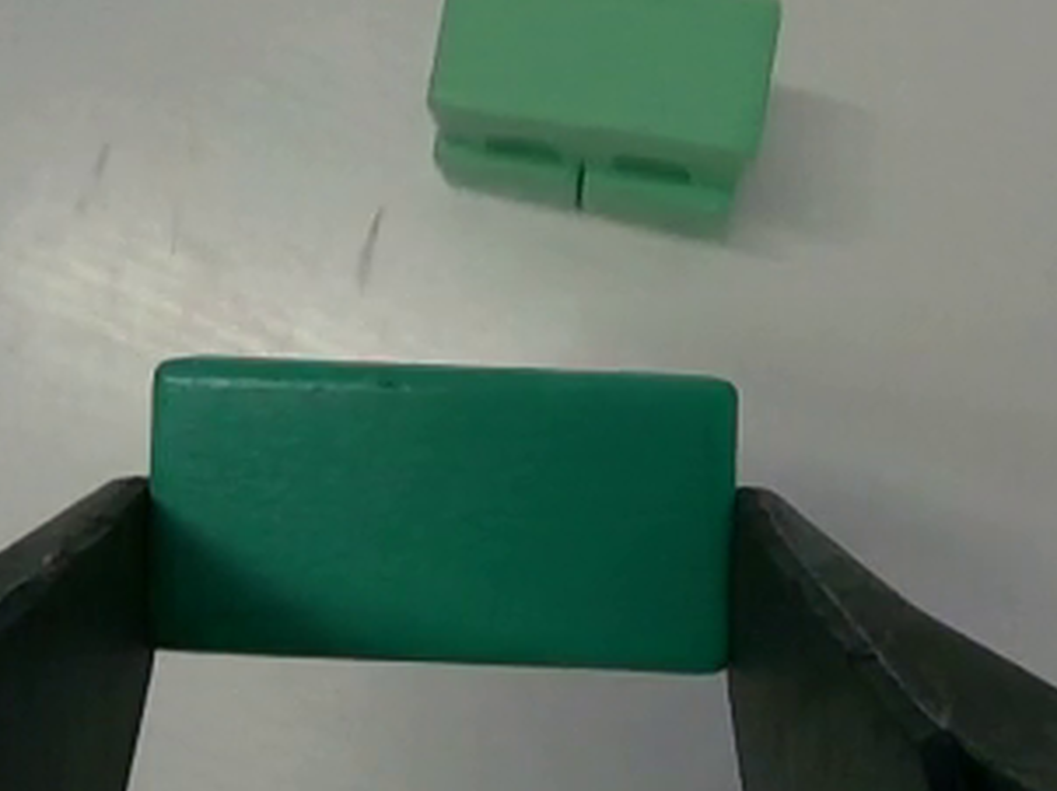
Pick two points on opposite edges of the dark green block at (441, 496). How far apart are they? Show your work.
True span ≈ 3.0 cm
Edge pixels: (434, 659), (447, 366)
Span in the image = √((447 − 434)² + (659 − 366)²) = 293 px
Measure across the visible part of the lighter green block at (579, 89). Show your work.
True span ≈ 5.9 cm
Edge pixels: (432, 66), (764, 118)
Span in the image = √((764 − 432)² + (118 − 66)²) = 336 px
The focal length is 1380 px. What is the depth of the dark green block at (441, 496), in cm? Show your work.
Depth = focal length × true span / span in the image = 1380 × 3.0 / 293 = 14.1 cm
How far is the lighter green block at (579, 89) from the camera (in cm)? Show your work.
Depth = focal length × true span / span in the image = 1380 × 5.9 / 336 = 24.2 cm
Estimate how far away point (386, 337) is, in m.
0.301
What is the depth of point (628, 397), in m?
0.139
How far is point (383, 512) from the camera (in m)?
0.139
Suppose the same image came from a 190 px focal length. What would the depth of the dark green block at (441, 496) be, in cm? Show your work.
Depth = focal length × true span / span in the image = 190 × 3.0 / 293 = 1.9 cm
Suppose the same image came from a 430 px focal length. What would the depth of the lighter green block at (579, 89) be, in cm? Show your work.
Depth = focal length × true span / span in the image = 430 × 5.9 / 336 = 7.6 cm
